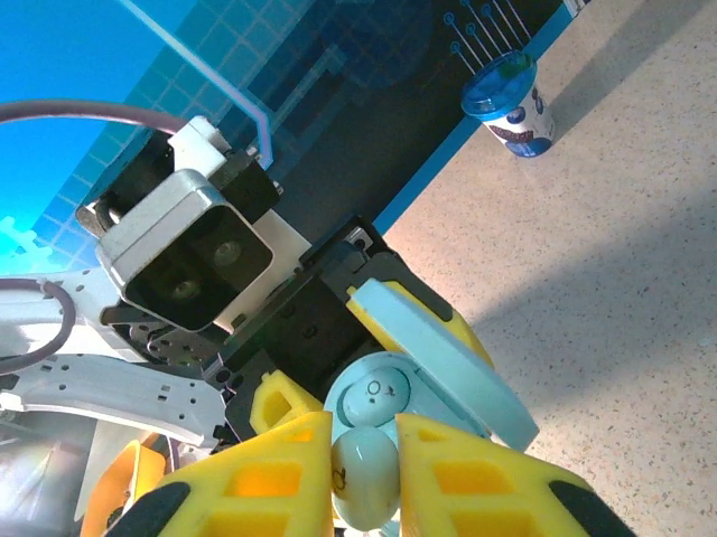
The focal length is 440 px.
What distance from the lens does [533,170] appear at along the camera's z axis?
1.825ft

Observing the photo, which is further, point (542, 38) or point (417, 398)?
point (542, 38)

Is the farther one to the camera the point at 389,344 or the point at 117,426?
the point at 117,426

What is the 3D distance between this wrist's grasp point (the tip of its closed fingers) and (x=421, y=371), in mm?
38

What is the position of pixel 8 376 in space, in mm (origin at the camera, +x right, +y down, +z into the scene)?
(-299, 88, 369)

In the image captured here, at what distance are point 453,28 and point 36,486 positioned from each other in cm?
364.4

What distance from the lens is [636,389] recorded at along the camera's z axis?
0.341 meters

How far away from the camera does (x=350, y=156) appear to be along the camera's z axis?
728mm

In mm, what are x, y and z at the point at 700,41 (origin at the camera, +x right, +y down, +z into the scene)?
(374, -254, 478)

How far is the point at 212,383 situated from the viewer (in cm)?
18.0

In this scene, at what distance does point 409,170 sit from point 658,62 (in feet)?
1.250

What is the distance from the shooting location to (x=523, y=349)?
0.431 meters

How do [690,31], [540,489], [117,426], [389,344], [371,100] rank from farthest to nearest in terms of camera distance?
[117,426] > [371,100] > [690,31] > [389,344] > [540,489]

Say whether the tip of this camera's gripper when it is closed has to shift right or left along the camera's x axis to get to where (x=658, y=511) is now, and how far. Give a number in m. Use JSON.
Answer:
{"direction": "right", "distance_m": 0.200}

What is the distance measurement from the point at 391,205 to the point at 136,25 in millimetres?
454

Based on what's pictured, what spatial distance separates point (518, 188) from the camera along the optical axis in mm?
560

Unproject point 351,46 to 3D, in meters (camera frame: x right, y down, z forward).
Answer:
(-0.013, -0.341, 0.655)

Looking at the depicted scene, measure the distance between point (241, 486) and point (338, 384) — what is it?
0.062 m

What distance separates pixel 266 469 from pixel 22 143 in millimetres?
695

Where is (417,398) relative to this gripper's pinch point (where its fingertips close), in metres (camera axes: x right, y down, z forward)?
(0.015, 0.001, 0.029)

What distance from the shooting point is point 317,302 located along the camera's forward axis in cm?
17.7

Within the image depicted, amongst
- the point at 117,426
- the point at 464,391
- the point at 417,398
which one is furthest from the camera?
the point at 117,426

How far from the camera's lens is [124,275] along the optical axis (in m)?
0.124

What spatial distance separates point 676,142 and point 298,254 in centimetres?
43.7

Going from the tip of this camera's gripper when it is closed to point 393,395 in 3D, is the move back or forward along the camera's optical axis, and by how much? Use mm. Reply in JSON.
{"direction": "forward", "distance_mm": 30}

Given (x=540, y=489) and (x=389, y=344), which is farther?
(x=389, y=344)

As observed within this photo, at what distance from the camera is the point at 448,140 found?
75.5cm
